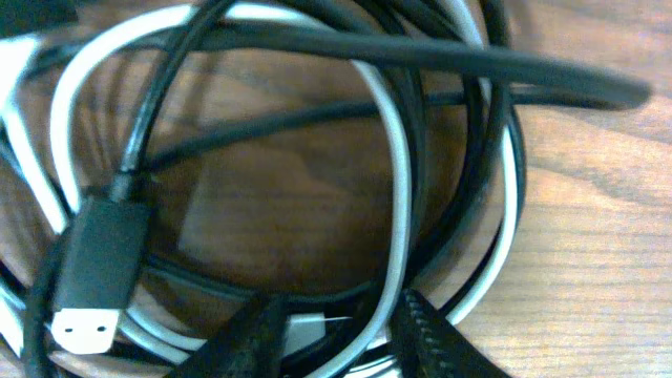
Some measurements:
* **pixel x=494, y=105 depth from viewpoint:** 8.5 cm.
* **pixel x=506, y=244 z-depth:** 9.9 cm.
* **measured distance pixel x=500, y=300 to pixel x=196, y=81:** 11.2 cm.
* **spatial distance pixel x=506, y=244 to pixel x=528, y=274:** 1.8 cm.
* **distance from pixel x=158, y=76 to pixel x=513, y=285:** 11.6 cm.
* **lens-to-pixel x=158, y=76 distance:** 7.7 cm.
* **distance camera to pixel x=513, y=285:** 10.8 cm.
